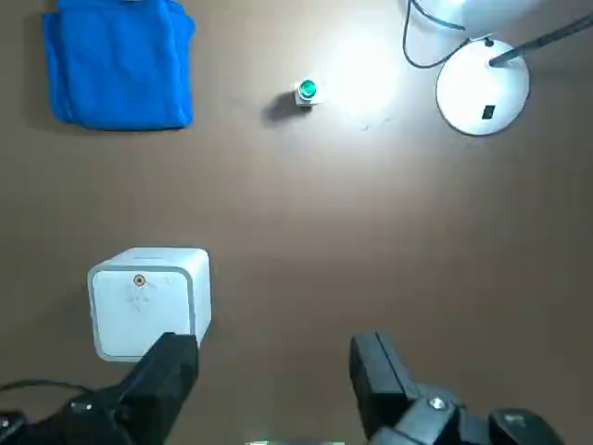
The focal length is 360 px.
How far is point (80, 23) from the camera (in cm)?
51.2
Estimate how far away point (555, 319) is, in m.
0.634
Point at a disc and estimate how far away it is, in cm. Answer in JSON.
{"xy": [480, 97], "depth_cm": 54.6}
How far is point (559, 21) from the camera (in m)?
0.535
